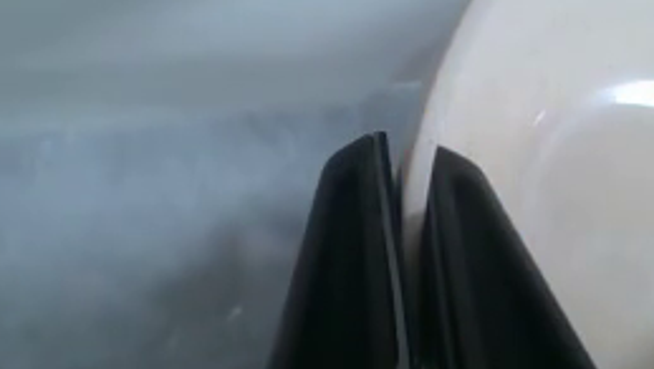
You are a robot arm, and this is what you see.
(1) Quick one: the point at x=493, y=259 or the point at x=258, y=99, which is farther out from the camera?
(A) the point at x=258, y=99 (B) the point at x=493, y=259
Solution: (A) the point at x=258, y=99
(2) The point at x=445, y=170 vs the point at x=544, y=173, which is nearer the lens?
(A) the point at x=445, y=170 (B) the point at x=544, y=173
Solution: (A) the point at x=445, y=170
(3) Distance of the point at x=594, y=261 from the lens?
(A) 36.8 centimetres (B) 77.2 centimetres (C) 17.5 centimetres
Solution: (C) 17.5 centimetres
